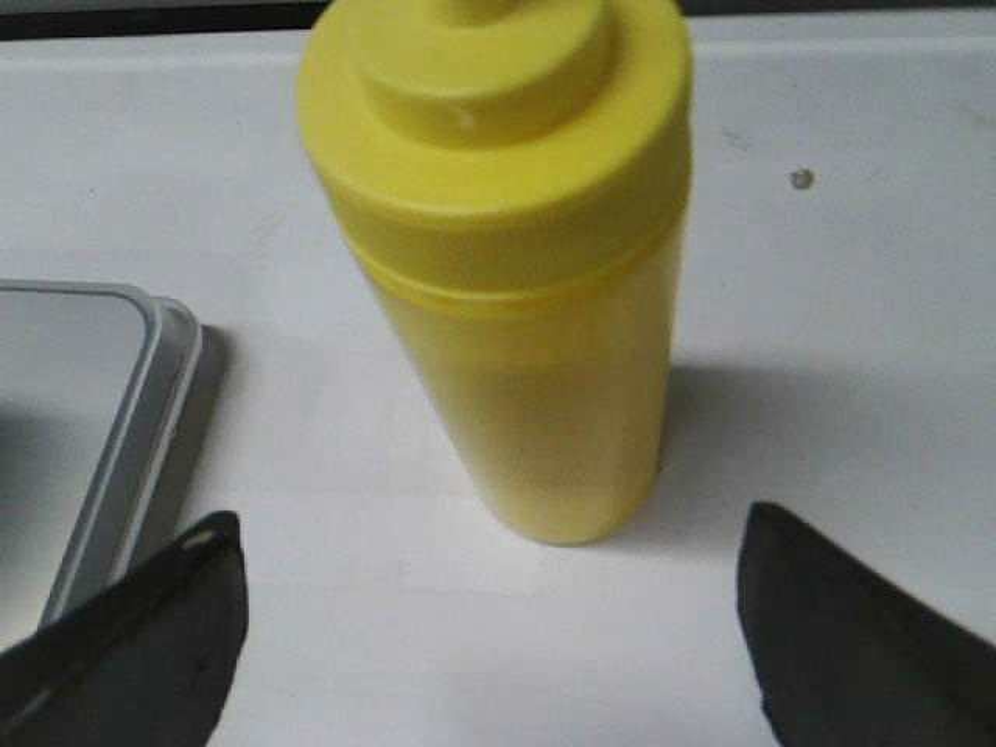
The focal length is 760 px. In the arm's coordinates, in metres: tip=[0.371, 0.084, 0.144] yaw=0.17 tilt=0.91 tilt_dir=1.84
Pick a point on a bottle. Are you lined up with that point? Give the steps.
Bottle: at (500, 143)
Going straight down, the gripper lands at: (571, 688)
Gap right in the image: about 0.005 m (measured in the arm's xy plane; from this camera angle, the point appears left of the landing spot)
Gap up in the image: about 0.046 m
Image right, in the arm's axes = (cos(yaw), sin(yaw)) = (cos(0.17), sin(0.17)) = (0.986, 0.169)
Image up, in the arm's axes = (-sin(yaw), cos(yaw)) = (-0.169, 0.986)
Move = gap right * image right + gap up * image up = 0.005 * (0.986, 0.169) + 0.046 * (-0.169, 0.986) = (-0.003, 0.046) m
New position = tip + move = (0.371, 0.084) + (-0.003, 0.046) = (0.368, 0.130) m
Distance to move = sqrt((-0.003)^2 + 0.046^2) = 0.046 m
Lined up (within 0.02 m)? 0.046 >= 0.02, so no
